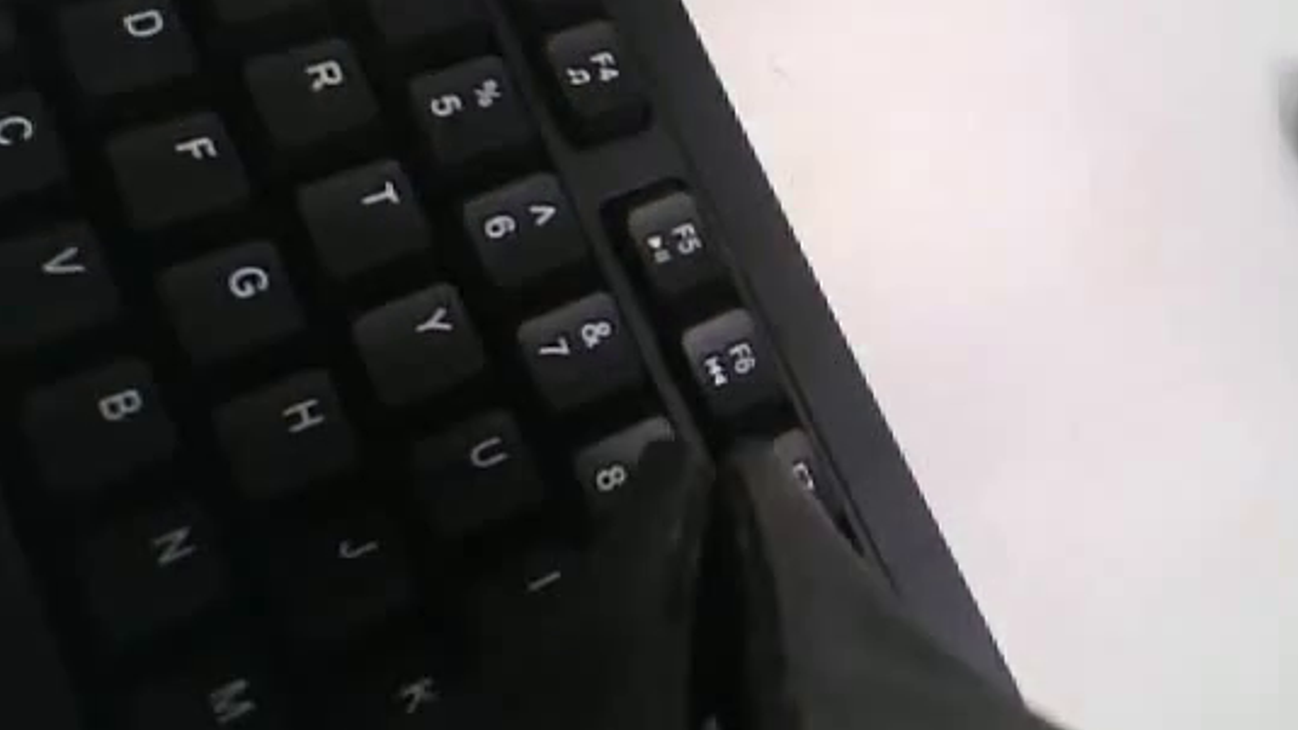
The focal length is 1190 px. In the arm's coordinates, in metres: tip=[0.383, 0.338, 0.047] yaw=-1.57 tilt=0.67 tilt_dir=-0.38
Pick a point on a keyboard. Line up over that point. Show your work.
Keyboard: at (353, 219)
Going straight down, the gripper lands at: (616, 585)
Gap right in the image ≈ -0.037 m
Gap up in the image ≈ 0.047 m
Image right, in the arm's axes = (cos(yaw), sin(yaw)) = (cos(-1.57), sin(-1.57)) = (0.001, -1.000)
Image up, in the arm's axes = (-sin(yaw), cos(yaw)) = (1.000, 0.001)
Move = gap right × image right + gap up × image up = -0.037 × (0.001, -1.000) + 0.047 × (1.000, 0.001) = (0.047, 0.037) m
Target = tip + move = (0.383, 0.338) + (0.047, 0.037) = (0.430, 0.375) m
Distance to move = √(0.047² + 0.037²) = 0.060 m
Lined up before the move (within 0.02 m)? 0.060 ≥ 0.02, so no
